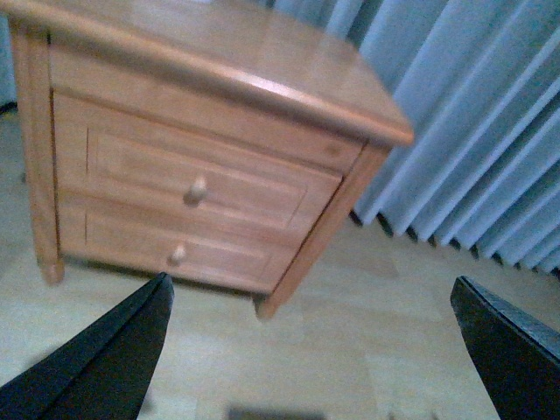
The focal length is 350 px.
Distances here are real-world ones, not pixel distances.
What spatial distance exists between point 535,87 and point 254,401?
35.58 inches

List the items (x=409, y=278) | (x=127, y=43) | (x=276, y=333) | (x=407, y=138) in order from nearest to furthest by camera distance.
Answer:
(x=127, y=43) < (x=407, y=138) < (x=276, y=333) < (x=409, y=278)

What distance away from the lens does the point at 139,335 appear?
0.269 ft

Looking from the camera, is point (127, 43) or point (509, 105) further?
point (509, 105)

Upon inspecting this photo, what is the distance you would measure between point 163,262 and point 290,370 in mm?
320

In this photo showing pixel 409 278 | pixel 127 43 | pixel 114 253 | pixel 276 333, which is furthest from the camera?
pixel 409 278

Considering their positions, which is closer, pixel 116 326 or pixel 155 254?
pixel 116 326

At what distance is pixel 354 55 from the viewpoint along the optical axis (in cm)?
69.0

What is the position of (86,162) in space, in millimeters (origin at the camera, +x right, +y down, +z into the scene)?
(-247, -67, 442)

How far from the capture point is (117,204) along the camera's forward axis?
489 millimetres

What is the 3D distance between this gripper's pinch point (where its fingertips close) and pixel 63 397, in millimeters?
63

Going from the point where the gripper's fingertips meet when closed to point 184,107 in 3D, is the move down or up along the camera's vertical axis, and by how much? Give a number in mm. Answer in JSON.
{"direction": "up", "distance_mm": 143}

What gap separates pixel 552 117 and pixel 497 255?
62.1cm

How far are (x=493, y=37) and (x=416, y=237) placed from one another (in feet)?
2.118

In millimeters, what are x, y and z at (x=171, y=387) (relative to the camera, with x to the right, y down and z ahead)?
(-178, 282, 568)

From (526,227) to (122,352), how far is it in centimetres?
133.0

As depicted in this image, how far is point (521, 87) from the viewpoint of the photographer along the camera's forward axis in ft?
2.572

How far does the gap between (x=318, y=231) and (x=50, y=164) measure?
37.2 cm

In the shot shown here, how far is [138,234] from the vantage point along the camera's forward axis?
53.3cm

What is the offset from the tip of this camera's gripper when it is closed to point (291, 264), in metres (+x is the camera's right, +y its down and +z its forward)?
(0.012, 0.062, 0.490)

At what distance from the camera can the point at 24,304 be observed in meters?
0.560

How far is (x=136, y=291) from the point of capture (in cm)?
9.0

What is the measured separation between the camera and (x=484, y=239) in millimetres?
1163

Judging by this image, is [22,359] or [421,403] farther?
[421,403]

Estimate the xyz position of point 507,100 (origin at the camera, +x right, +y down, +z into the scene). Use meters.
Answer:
(0.519, -0.262, 0.790)

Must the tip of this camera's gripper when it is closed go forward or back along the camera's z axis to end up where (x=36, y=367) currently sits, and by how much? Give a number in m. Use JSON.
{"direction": "back", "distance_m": 0.037}

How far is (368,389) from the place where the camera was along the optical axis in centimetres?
70.5
